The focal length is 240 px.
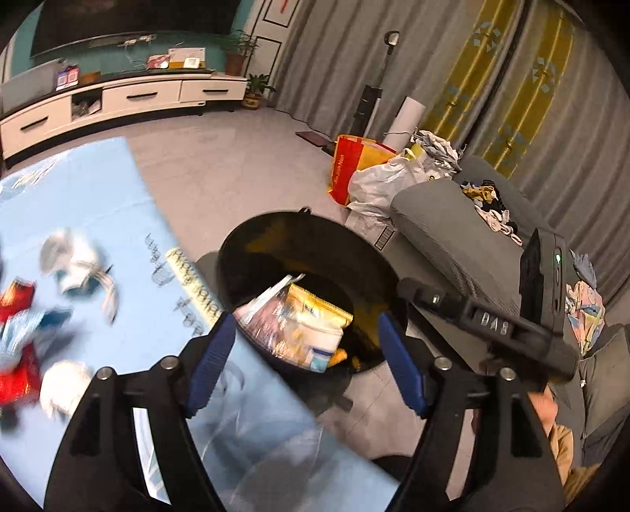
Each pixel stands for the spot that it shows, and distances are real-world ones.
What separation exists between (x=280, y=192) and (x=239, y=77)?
1387 mm

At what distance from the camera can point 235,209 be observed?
968 millimetres

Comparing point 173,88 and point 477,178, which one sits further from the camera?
point 173,88

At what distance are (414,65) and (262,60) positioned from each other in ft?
4.764

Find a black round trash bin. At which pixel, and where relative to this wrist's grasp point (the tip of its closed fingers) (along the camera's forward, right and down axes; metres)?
(236, 252), offset (0.135, -0.076, -0.036)

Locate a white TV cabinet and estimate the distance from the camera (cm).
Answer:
(126, 99), 104.2 cm

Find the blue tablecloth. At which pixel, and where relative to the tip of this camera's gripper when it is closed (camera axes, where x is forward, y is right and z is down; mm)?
(118,205), offset (107, -237, -96)

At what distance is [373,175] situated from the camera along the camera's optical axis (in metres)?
0.904

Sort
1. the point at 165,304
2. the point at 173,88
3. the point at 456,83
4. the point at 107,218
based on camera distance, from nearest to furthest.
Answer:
the point at 165,304
the point at 107,218
the point at 456,83
the point at 173,88

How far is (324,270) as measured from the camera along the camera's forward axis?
1.248 ft

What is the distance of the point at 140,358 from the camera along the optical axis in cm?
14.6

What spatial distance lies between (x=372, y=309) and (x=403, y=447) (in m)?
0.564

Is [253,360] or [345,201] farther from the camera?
[345,201]

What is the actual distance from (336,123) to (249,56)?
3.559 ft

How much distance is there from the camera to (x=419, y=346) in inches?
3.26

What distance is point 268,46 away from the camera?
1.712m

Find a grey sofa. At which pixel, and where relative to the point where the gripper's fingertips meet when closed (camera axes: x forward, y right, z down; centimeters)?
[453,236], offset (45.1, 41.2, -8.0)

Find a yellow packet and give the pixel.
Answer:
[315,311]

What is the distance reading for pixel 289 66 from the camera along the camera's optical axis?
1.970 m

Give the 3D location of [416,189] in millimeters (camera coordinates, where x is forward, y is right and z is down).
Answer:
(726, 372, -212)

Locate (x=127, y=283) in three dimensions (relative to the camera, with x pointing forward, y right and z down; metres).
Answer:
(0.183, -0.167, 0.028)

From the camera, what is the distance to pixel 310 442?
0.147 meters
